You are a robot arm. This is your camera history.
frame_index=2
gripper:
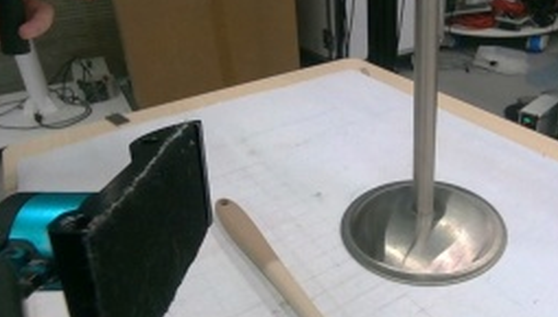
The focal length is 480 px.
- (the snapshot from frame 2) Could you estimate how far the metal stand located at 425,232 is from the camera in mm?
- 390 mm
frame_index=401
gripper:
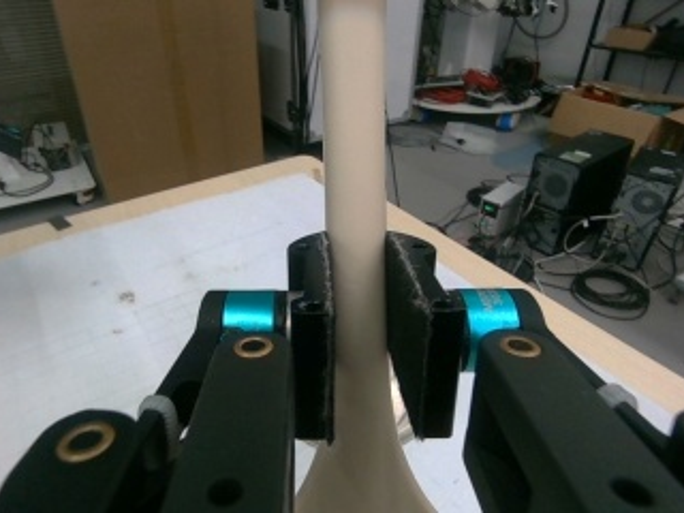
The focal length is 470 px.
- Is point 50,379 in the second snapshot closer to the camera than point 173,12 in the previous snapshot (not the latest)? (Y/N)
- Y
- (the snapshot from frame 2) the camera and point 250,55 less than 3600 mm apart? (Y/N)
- Y
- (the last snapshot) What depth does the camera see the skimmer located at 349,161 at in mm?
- 100 mm
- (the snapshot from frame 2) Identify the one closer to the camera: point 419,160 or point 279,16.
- Point 419,160
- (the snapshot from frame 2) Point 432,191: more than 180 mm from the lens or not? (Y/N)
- Y
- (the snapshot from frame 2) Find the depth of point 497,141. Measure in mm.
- 517 mm
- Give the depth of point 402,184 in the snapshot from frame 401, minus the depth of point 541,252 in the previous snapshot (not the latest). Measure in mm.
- 1995 mm
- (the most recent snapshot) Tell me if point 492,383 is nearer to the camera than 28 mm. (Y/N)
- N
